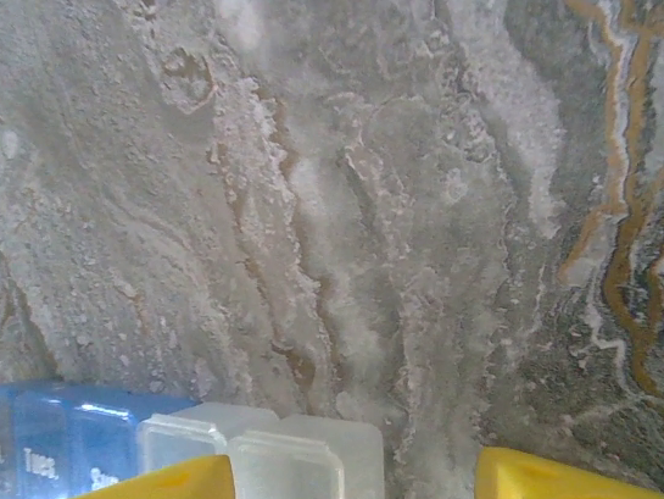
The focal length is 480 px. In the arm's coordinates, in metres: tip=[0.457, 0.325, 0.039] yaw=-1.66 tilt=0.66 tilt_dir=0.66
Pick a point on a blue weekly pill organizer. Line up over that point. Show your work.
Blue weekly pill organizer: at (50, 442)
Where the gripper would land: (354, 473)
Offset right in the image: about -0.096 m
Offset up in the image: about -0.005 m, after correcting for the viewing angle (in raw pixels, the point is above the landing spot)
Image right, in the arm's axes = (cos(yaw), sin(yaw)) = (cos(-1.66), sin(-1.66)) = (-0.089, -0.996)
Image up, in the arm's axes = (-sin(yaw), cos(yaw)) = (0.996, -0.089)
Move = offset right * image right + offset up * image up = -0.096 * (-0.089, -0.996) + (-0.005) * (0.996, -0.089) = (0.004, 0.096) m
Goal = tip + move = (0.457, 0.325) + (0.004, 0.096) = (0.461, 0.421) m
Length of the move = sqrt(0.004^2 + 0.096^2) = 0.096 m
Lined up before moving (within 0.02 m)? 0.096 >= 0.02, so no
